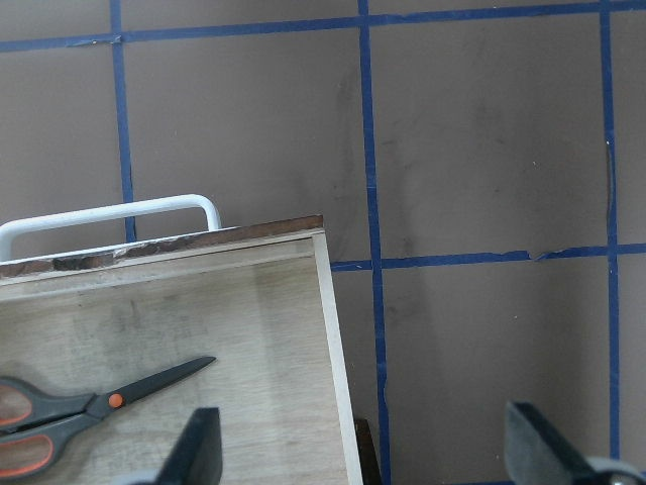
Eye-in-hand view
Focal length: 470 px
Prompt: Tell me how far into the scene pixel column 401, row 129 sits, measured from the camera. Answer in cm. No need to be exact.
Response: About 46 centimetres from the camera.

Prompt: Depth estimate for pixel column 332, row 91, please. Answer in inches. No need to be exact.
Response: Around 18 inches.

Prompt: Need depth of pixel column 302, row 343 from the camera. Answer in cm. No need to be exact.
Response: Somewhere near 35 centimetres.

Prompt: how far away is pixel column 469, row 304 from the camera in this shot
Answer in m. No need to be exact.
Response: Maybe 0.47 metres.

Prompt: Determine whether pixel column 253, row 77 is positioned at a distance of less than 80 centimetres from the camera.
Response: yes

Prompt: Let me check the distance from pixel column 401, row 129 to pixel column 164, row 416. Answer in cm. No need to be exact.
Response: I get 33 centimetres.

